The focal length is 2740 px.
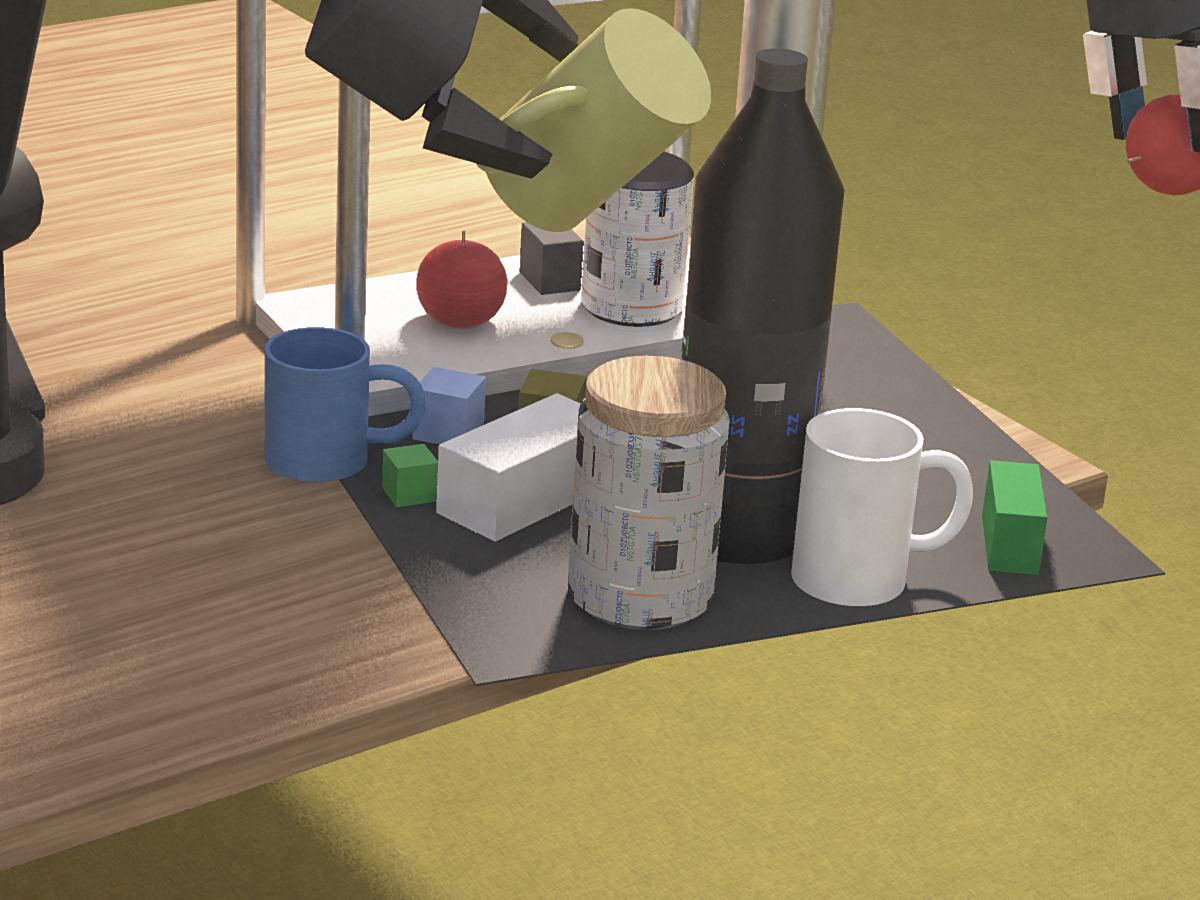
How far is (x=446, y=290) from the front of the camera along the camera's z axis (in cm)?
189.0

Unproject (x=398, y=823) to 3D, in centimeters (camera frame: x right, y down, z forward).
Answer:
(-19.0, 35.2, 257.9)

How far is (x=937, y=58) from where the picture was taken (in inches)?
184.63

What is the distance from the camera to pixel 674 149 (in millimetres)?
2065

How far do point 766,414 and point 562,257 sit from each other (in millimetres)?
381

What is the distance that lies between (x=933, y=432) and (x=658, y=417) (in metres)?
0.377

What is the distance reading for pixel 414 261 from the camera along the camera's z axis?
2074 mm

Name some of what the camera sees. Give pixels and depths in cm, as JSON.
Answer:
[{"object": "bottle", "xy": [765, 299], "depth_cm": 160.2}]

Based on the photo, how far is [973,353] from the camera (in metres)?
3.611

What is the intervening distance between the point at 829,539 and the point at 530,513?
0.642ft

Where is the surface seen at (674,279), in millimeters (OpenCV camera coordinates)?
(53, -121, 1937)

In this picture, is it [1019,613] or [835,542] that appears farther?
[1019,613]

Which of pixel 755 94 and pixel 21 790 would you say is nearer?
pixel 21 790

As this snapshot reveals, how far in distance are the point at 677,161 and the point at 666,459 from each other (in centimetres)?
44.0

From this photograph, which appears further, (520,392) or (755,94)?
(520,392)

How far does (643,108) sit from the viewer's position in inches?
54.05

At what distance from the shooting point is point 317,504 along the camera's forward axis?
5.647 ft

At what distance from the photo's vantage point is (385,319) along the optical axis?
1.930 metres
